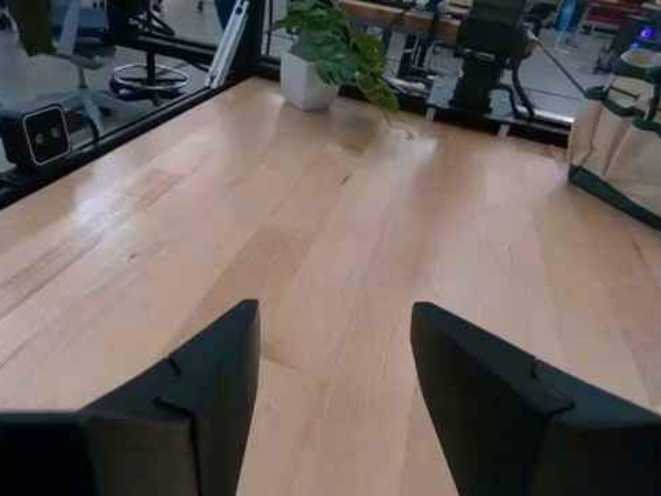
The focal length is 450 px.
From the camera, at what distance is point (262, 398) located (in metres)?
0.231

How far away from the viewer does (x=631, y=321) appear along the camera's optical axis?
341mm

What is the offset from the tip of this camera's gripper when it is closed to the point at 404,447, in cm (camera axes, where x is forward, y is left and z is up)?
(11.4, -3.3, -8.1)

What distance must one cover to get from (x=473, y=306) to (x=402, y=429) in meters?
0.123

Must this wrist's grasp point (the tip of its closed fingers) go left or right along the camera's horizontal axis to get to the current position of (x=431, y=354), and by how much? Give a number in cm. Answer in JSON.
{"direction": "right", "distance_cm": 1.8}

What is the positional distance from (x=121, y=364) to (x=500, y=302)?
258mm

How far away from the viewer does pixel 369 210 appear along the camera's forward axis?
1.365ft

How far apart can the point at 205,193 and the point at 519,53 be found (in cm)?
48.2

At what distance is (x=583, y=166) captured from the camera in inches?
20.88

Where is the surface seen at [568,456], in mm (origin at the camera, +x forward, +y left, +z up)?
(56, -29, -25)

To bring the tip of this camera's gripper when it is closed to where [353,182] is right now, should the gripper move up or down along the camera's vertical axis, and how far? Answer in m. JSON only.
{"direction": "up", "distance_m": 0.084}

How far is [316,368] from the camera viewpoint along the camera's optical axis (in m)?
0.254

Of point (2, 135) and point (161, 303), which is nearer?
point (161, 303)

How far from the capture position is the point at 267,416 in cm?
22.4

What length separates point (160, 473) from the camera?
4.8cm

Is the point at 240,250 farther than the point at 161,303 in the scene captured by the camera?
Yes

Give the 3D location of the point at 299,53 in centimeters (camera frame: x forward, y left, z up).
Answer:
(55.0, 3.9, 24.2)

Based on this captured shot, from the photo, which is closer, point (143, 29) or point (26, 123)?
point (26, 123)

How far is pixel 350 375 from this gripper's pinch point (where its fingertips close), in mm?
155

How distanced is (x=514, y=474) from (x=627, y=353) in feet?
0.986

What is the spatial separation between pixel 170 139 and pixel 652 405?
1.526 ft

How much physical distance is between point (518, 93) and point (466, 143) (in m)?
0.153

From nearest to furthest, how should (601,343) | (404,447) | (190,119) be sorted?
(404,447) < (601,343) < (190,119)

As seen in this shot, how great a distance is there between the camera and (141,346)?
0.244 metres

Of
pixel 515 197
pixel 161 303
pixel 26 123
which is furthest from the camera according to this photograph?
pixel 515 197

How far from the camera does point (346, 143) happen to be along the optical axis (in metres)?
0.541

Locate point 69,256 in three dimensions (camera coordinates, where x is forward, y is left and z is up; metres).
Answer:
(0.294, 0.179, -0.006)
